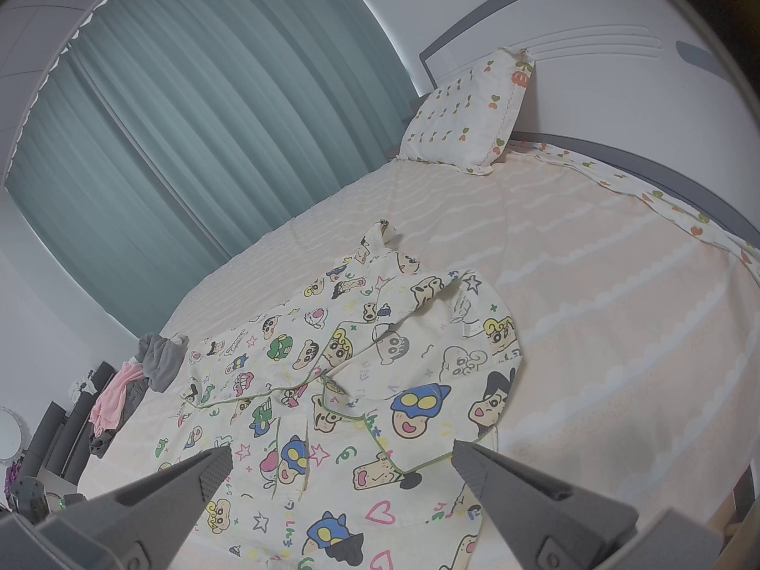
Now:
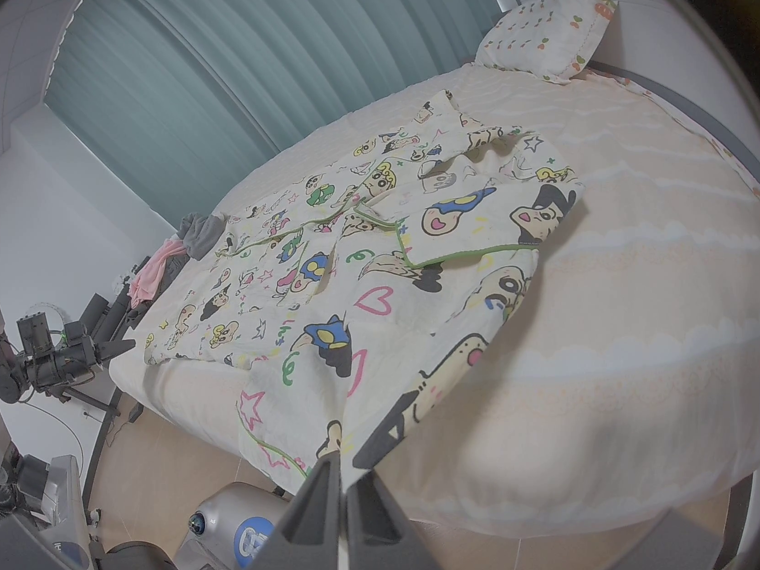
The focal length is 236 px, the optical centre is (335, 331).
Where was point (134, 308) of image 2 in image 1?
[98, 436]
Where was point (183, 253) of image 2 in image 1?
[143, 379]
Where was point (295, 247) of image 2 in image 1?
[267, 421]
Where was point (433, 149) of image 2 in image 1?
[382, 309]
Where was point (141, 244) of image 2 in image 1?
[97, 349]
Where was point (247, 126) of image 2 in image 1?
[196, 233]
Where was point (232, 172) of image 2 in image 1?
[184, 276]
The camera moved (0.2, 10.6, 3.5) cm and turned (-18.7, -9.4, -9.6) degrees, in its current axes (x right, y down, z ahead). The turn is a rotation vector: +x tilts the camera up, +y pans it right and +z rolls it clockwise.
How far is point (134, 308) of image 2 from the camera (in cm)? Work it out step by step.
Match in image 1: (98, 436)
Lens distortion: too large to triangulate
Depth by eye ≈ 72.2 cm
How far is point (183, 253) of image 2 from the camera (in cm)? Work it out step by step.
Match in image 1: (143, 379)
Lens distortion: too large to triangulate
Depth by eye ≈ 78.1 cm
